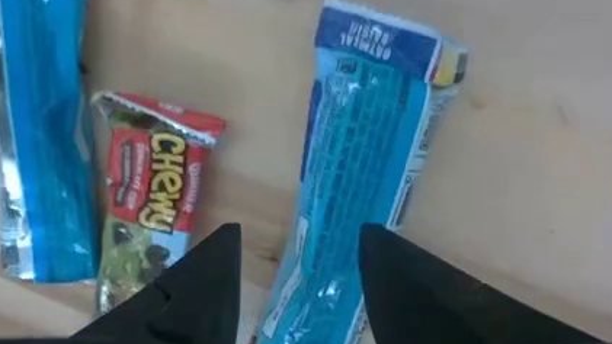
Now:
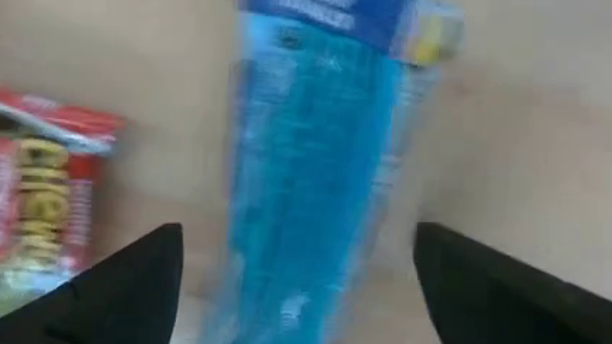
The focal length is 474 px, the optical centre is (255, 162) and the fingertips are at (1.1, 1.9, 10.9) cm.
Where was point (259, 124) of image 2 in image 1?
[322, 125]
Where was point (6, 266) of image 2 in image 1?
[135, 225]
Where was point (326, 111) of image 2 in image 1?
[370, 115]
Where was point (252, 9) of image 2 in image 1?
[321, 45]
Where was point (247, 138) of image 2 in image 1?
[315, 134]
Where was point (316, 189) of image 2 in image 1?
[361, 172]
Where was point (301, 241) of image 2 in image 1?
[349, 211]
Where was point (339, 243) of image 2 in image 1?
[377, 213]
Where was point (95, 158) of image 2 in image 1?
[204, 148]
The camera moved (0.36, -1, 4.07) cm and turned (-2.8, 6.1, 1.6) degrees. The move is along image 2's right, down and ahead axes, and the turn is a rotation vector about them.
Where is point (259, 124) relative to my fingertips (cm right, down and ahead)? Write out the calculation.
Match in image 1: (322, 125)
Lens distortion: small
Corrected for the turn = (322, 125) rotated by (2.8, -6.1, -1.6) degrees = (270, 101)
Shift in y = 101 − 124 = -23 px
Pixels from centre = 101 − 162 = -61 px
Depth = (focal length × move down − pixels from centre × move ahead) / shift = (474 × (-1) − (-61) × 4.07) / (-23) = (-474 − (-248.27)) / (-23) = -225.73 / (-23) = 9.8 cm
Right of the camera = (x − centre x) × depth / focal length = (259 − 255) × 9.8 / 474 = 0.1 cm
Down from the camera = (y − centre y) × depth / focal length = (124 − 162) × 9.8 / 474 = -0.8 cm
From the fingertips = (right, down, depth) − fingertips = (0.1, -0.8, 9.8) − (1.1, 1.9, 10.9) = (-1.0, -2.7, -1.1) cm
If I closed now, would that point be between the fingertips? no
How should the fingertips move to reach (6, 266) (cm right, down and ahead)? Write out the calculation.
Match in image 1: (135, 225)
Lens distortion: small
Corrected for the turn = (135, 225) rotated by (2.8, -6.1, -1.6) degrees = (82, 207)
Shift in x = 82 − 6 = 76 px
Pixels from centre = 82 − 255 = -173 px
Depth = (focal length × move right − pixels from centre × move ahead) / shift = (474 × 0.36 − (-173) × 4.07) / 76 = (170.64 − (-704.11)) / 76 = 874.75 / 76 = 11.5 cm
Right of the camera = (x − centre x) × depth / focal length = (6 − 255) × 11.5 / 474 = -6.0 cm
Down from the camera = (y − centre y) × depth / focal length = (266 − 162) × 11.5 / 474 = 2.5 cm
From the fingertips = (right, down, depth) − fingertips = (-6.0, 2.5, 11.5) − (1.1, 1.9, 10.9) = (-7.1, 0.6, 0.6) cm
If I closed now, would that point be between the fingertips? no
